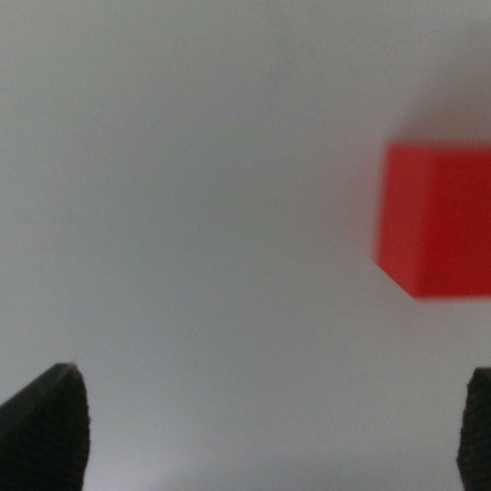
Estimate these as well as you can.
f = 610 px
To aim directly at the red cube at (479, 221), the end effector must shift, in its own camera frame, up.
The lateral correction needed for the red cube at (479, 221) is to the right.
To be level with the red cube at (479, 221), the gripper must still advance 9 cm.
